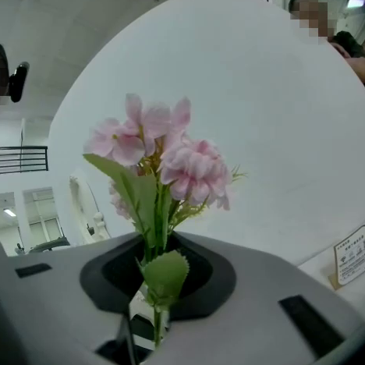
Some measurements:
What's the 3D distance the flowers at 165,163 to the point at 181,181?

1.8 cm

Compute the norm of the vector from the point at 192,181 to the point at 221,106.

35.9 cm

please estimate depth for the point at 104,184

60.6 cm

